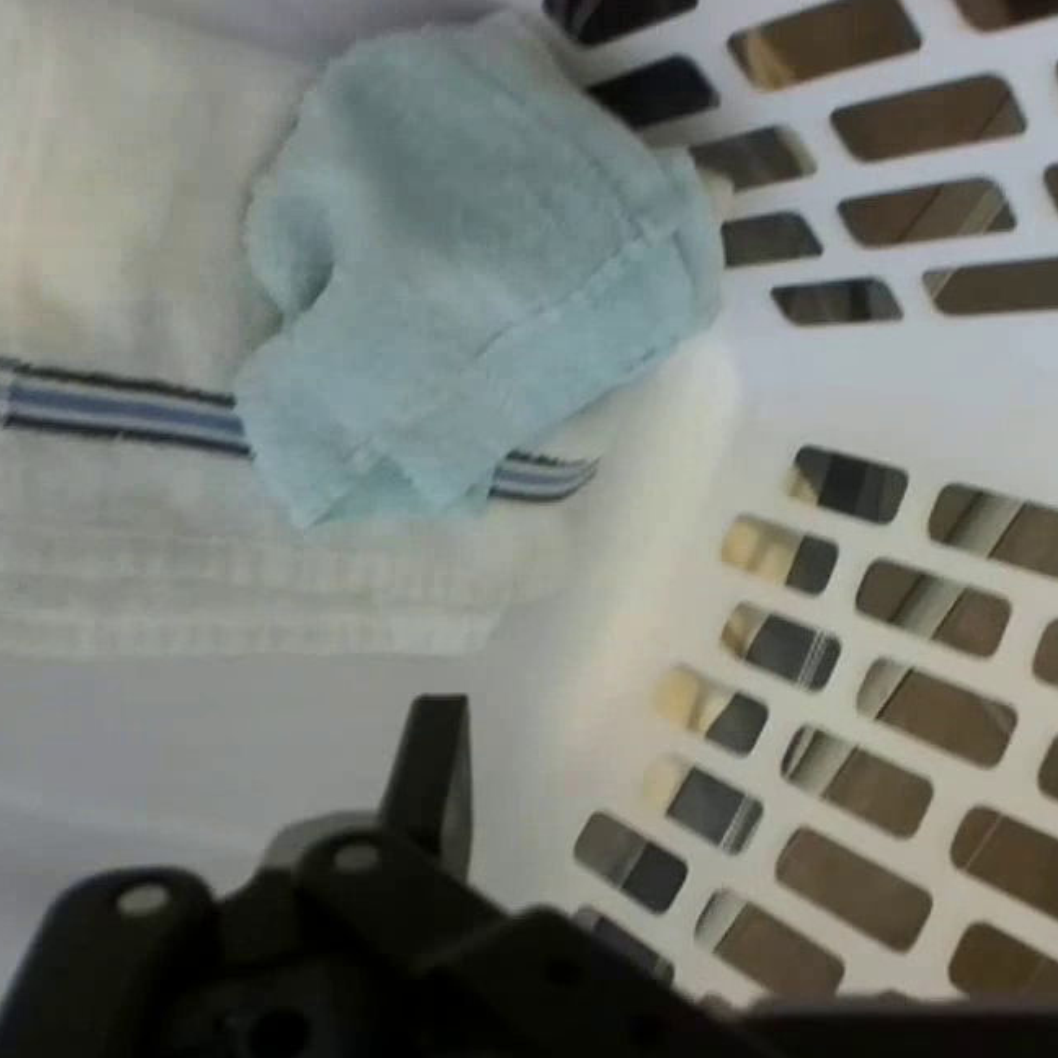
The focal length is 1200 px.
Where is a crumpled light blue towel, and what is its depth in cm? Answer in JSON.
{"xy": [485, 263], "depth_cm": 32.9}
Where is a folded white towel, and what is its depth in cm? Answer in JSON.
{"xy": [110, 510], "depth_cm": 34.5}
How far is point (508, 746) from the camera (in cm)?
47.0
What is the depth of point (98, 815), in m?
0.39
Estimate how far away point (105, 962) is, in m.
0.10
